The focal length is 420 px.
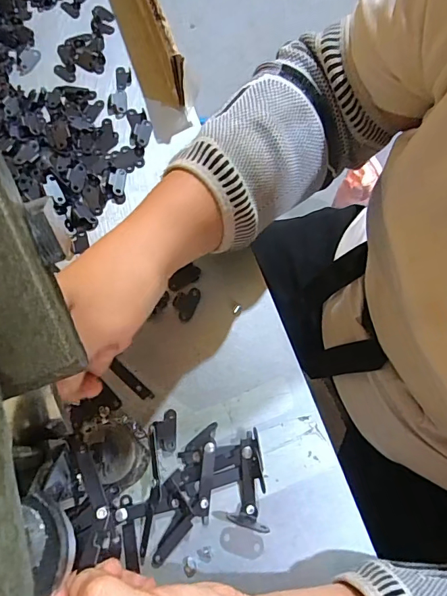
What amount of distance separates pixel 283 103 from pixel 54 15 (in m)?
0.335

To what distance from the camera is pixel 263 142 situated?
0.286 m

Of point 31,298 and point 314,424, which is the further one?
point 314,424

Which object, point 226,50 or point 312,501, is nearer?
point 312,501

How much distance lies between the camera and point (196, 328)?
33.8 centimetres

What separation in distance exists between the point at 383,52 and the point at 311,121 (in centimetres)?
5.9

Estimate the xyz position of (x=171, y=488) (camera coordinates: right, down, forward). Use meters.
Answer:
(-0.036, 0.134, 0.298)

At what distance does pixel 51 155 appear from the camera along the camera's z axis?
0.395 meters

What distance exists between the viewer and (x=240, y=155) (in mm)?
276

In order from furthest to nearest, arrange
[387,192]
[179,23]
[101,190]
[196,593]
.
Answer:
[179,23]
[101,190]
[387,192]
[196,593]

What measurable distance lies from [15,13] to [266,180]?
384mm

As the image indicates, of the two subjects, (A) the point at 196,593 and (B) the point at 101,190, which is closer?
(A) the point at 196,593

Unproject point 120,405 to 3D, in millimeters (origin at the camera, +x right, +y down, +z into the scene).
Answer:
(-78, 81, 319)

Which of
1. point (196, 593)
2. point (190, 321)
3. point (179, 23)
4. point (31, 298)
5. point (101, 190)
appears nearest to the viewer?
point (31, 298)

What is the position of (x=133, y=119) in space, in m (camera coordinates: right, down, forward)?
(-0.087, -0.172, 0.409)

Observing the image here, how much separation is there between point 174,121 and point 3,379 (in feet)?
1.047

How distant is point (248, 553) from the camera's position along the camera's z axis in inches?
11.23

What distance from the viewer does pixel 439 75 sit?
24.6cm

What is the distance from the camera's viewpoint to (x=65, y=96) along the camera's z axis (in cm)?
42.3

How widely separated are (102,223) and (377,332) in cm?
27.6

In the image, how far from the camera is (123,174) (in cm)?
38.7

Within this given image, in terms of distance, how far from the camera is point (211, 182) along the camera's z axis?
265 mm

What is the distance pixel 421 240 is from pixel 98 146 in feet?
0.970
